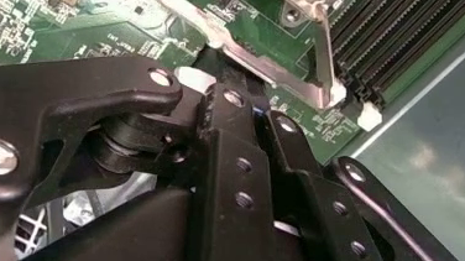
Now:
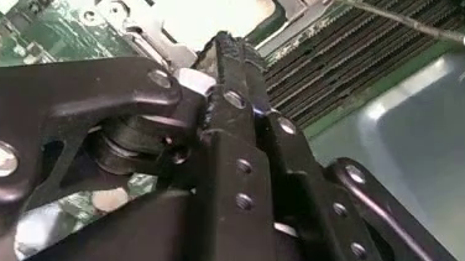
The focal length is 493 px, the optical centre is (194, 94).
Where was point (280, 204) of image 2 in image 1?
on the gripper
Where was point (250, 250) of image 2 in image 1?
on the gripper
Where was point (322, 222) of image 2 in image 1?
on the gripper
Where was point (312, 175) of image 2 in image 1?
on the gripper
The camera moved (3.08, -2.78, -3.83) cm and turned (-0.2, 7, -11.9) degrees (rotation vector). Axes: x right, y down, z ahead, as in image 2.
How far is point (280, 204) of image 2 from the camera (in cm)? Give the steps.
Match in image 1: it moves with the camera, so can't triangulate
Estimated depth ≈ 10.3 cm
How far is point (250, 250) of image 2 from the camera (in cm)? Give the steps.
Match in image 1: it moves with the camera, so can't triangulate
Estimated depth ≈ 7.2 cm
